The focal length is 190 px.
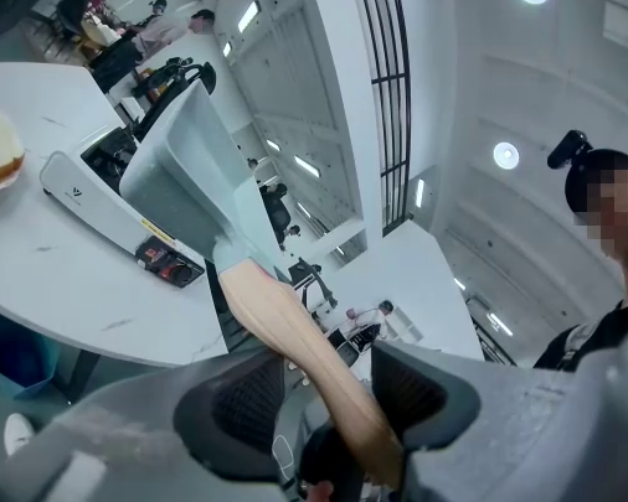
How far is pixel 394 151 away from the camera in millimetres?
2794

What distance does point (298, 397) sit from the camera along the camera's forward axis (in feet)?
6.538

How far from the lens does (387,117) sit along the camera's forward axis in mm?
2279

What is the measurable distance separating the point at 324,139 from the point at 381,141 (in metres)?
0.990

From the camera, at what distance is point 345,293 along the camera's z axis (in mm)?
3713

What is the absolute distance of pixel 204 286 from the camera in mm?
465

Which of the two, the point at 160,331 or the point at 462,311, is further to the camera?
the point at 462,311

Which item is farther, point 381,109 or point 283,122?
point 283,122

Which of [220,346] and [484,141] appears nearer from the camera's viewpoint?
[220,346]

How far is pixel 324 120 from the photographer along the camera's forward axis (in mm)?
2636

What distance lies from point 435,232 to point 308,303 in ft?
16.960

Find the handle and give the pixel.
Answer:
(296, 337)

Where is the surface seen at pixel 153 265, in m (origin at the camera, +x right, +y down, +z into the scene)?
(-0.296, 0.029, 0.287)

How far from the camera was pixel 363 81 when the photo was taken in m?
1.632

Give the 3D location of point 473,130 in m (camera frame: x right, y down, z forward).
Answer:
(3.383, -2.569, 2.787)

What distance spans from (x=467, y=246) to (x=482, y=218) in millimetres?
1227

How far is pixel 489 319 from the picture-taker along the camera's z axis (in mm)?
5224

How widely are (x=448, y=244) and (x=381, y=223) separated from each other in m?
3.898
